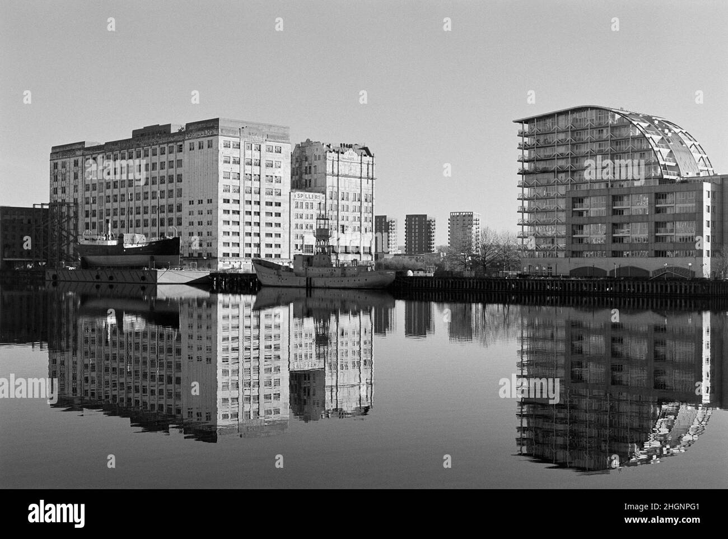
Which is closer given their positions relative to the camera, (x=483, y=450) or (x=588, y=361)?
(x=483, y=450)

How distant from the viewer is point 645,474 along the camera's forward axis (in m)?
19.0

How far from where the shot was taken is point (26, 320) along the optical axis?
199 ft

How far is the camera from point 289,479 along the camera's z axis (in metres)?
18.3

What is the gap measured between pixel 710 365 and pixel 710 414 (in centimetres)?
1258

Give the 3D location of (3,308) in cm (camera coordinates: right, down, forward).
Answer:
(-3288, 355, 7669)

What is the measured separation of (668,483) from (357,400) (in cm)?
1221

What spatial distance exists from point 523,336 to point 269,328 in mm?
16586

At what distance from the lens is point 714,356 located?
4194 centimetres

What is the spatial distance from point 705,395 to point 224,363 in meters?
19.5

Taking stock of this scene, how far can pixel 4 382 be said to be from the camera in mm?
31188

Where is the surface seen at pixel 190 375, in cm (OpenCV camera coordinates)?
(-685, 418, 3319)

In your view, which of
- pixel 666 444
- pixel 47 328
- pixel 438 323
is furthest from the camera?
pixel 438 323

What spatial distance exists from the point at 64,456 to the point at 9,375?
14404mm

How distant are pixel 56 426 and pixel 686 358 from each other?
98.1 feet

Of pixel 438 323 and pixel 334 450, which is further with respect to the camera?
pixel 438 323

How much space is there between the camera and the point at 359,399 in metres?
28.7

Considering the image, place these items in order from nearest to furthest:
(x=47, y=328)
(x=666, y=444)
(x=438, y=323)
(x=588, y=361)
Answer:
(x=666, y=444), (x=588, y=361), (x=47, y=328), (x=438, y=323)

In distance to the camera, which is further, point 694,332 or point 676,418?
point 694,332

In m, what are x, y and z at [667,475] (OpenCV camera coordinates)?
(6.85, 4.66, 19.02)

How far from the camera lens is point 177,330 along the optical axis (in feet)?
171

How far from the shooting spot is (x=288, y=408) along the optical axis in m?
27.2

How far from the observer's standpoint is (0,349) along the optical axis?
41.8 metres
